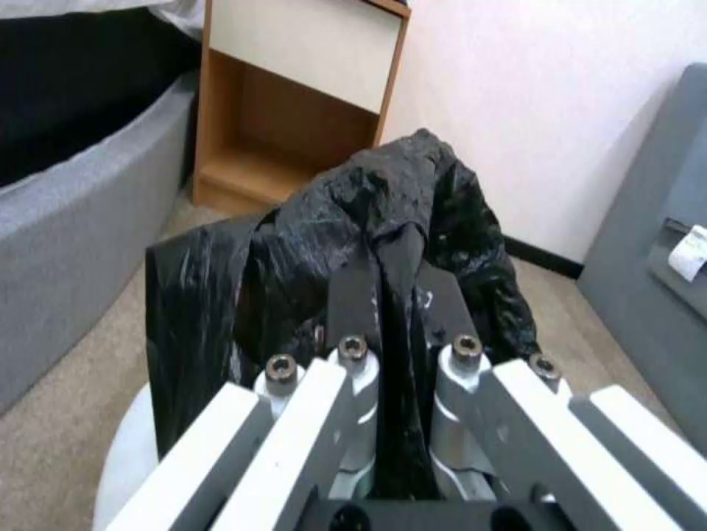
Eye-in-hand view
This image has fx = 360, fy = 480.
distance camera to the spot at x=184, y=480: 6.4 cm.
the spot at x=412, y=226 depth from viewpoint: 13.8 cm.
depth reading for the spot at x=644, y=97: 109.1 cm.
the spot at x=283, y=60 z-depth: 74.9 cm.
camera-to-spot at x=189, y=351 distance: 13.8 cm.
the spot at x=495, y=133 z-depth: 113.0 cm.
depth at the spot at x=179, y=217: 81.9 cm.
